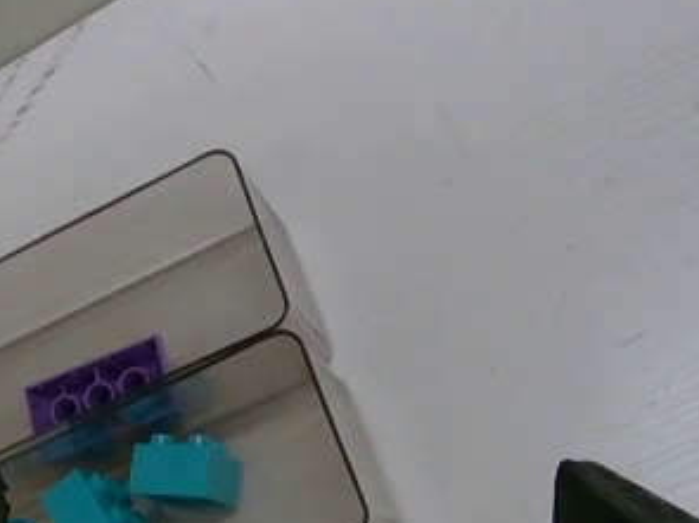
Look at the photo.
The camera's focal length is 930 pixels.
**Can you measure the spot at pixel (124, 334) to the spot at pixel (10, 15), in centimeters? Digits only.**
17.4

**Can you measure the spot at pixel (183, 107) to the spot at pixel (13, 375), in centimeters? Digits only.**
14.6

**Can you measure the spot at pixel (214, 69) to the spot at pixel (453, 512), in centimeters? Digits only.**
23.3

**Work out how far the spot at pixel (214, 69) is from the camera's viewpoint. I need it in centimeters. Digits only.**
44.2

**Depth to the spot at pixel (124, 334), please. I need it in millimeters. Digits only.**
402

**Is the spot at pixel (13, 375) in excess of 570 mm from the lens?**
no

